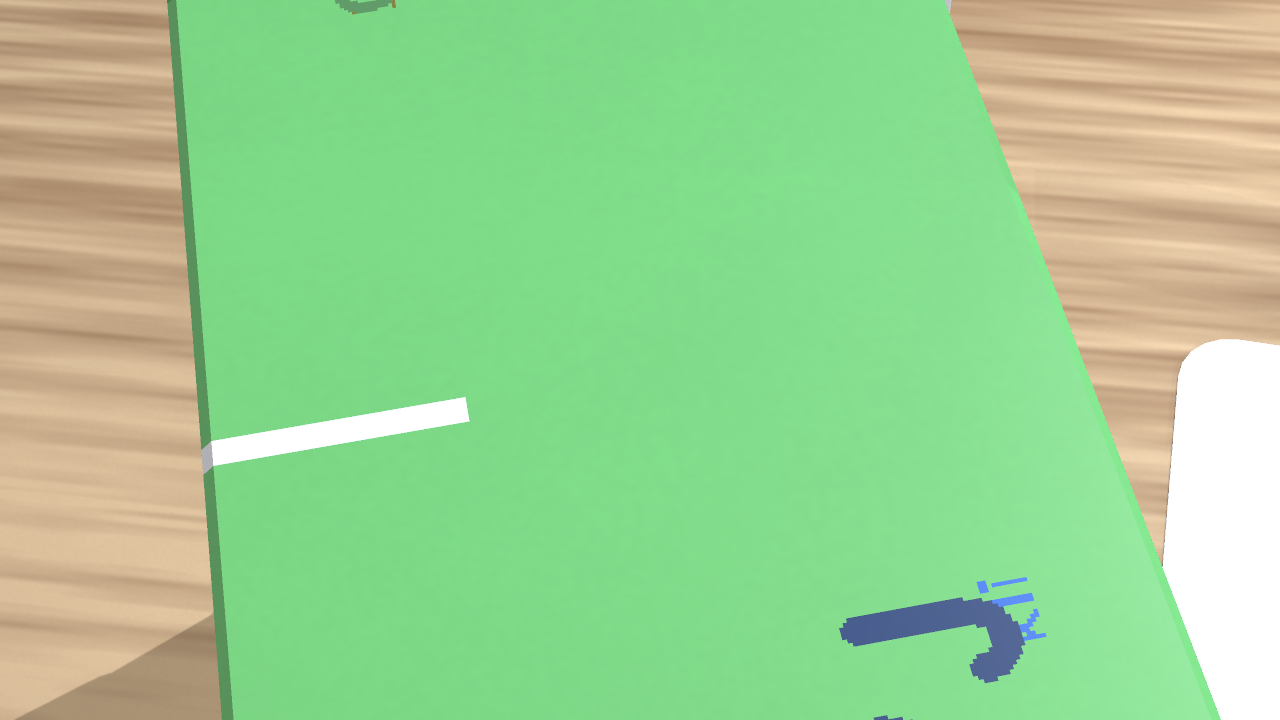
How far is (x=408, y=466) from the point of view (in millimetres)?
130

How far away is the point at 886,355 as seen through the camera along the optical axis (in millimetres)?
134

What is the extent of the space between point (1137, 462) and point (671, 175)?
329 millimetres

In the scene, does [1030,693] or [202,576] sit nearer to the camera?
[1030,693]

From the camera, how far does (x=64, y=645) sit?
0.44m

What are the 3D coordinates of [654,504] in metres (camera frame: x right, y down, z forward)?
(0.001, 0.009, 0.128)

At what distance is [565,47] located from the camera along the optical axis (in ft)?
0.49

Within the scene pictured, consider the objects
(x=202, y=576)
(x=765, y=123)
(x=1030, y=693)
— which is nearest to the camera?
(x=1030, y=693)

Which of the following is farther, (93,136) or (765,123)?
(93,136)

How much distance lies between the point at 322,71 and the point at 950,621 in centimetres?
6.1

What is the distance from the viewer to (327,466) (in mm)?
130

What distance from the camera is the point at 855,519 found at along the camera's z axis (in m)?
0.13

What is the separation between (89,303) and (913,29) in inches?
14.55

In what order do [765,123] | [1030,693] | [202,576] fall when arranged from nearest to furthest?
[1030,693], [765,123], [202,576]

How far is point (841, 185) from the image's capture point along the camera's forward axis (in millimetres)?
142

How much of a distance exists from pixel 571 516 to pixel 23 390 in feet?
1.22

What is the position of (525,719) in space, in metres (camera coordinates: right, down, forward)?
(-0.007, 0.021, 0.120)

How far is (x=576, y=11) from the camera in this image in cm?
15.3

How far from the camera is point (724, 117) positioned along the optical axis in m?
0.15

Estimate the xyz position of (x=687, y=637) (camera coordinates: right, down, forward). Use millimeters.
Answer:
(3, 16, 122)

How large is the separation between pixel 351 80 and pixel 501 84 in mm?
11

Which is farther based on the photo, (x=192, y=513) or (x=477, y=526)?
(x=192, y=513)
